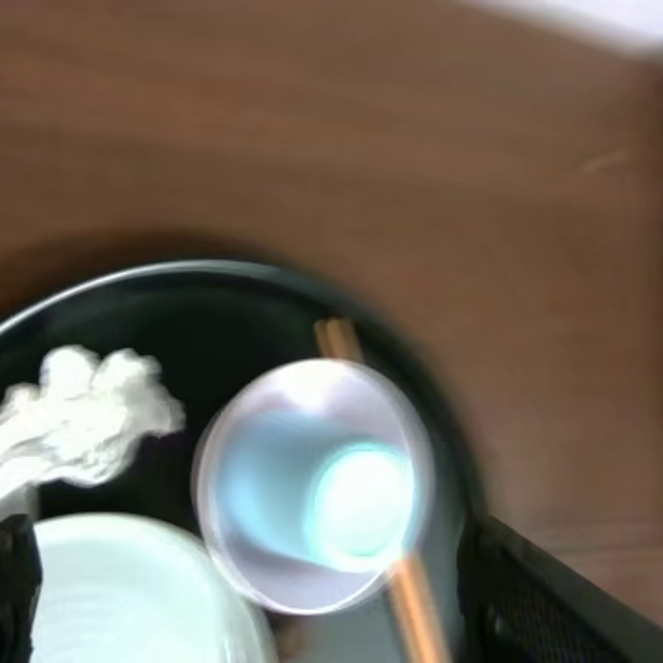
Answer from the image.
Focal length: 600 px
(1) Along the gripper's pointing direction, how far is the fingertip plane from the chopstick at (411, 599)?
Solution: 17.8 centimetres
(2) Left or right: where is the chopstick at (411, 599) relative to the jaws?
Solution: right
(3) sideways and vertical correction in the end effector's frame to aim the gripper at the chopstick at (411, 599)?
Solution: right: 9.6 centimetres, then down: 22.6 centimetres
